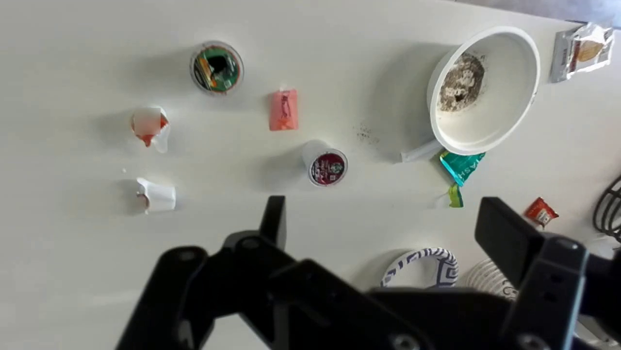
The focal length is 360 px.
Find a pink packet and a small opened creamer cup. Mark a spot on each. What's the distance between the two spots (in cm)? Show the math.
Pink packet: at (284, 111), depth ≈ 39.4 cm
Small opened creamer cup: at (161, 138), depth ≈ 34.5 cm
Offset in the image plane ≈ 12.0 cm
Depth offset = 39.4 - 34.5 = 4.9 cm
Distance = √(offset in the image plane² + depth offset²) = √(12.0² + 4.9²) = 13.0 cm
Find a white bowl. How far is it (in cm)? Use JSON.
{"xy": [526, 97], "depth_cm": 44.7}
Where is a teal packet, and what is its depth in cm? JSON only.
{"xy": [462, 167], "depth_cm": 52.7}
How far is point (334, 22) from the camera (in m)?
0.377
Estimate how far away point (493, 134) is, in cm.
46.5
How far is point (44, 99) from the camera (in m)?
0.325
